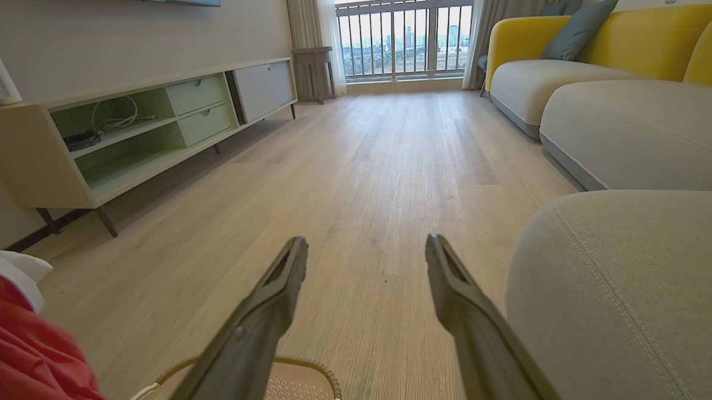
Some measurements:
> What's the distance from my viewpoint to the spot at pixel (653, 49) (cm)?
147.7 centimeters.
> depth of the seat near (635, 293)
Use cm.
28.3 centimeters.
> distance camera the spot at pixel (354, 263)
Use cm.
91.7 centimeters.
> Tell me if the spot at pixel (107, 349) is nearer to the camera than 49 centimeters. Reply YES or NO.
NO.
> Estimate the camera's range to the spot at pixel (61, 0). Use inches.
47.7 inches.
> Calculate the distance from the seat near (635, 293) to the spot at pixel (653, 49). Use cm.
198.6 centimeters.
